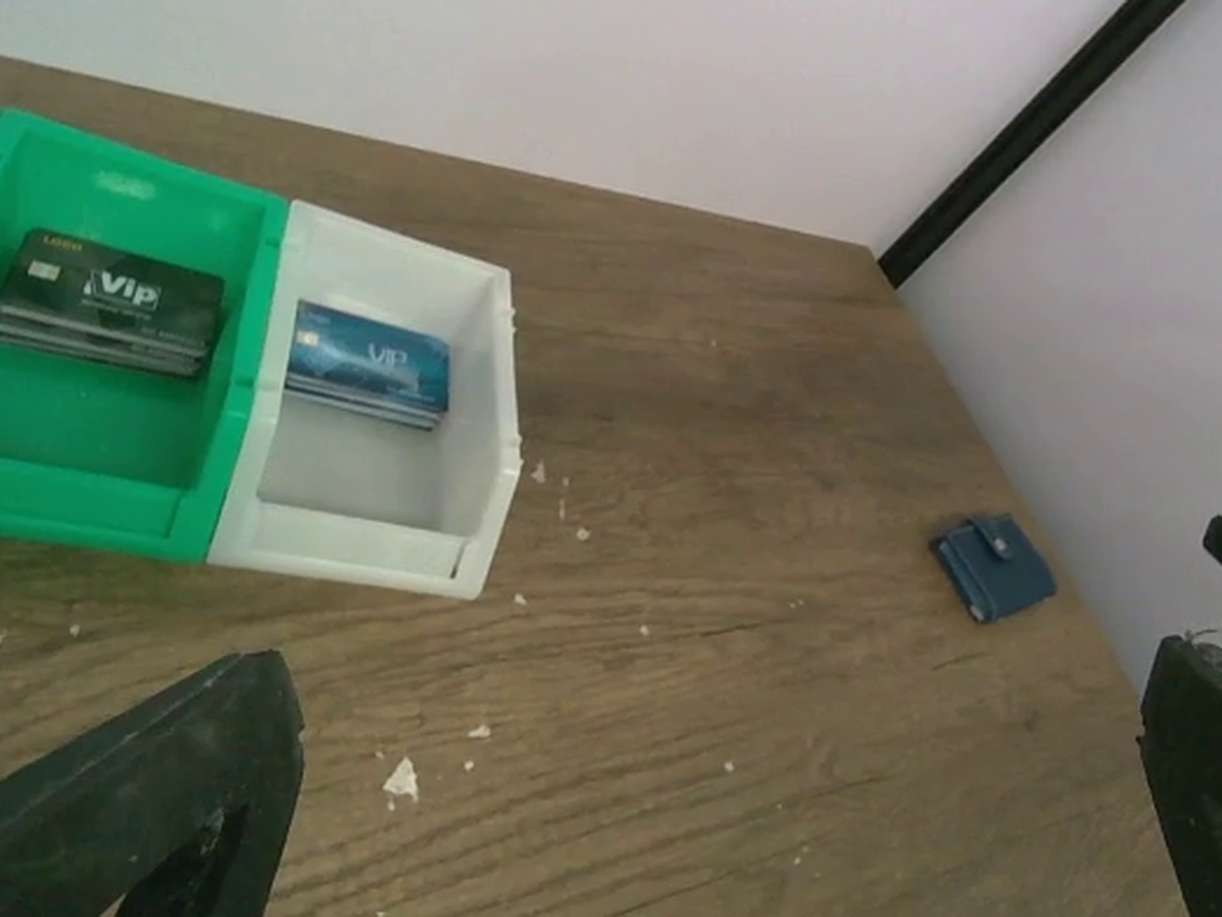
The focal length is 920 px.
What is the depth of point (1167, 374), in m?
0.814
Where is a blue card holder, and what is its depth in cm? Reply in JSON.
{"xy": [989, 558], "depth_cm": 72.3}
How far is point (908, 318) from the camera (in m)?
0.958
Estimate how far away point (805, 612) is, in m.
0.599
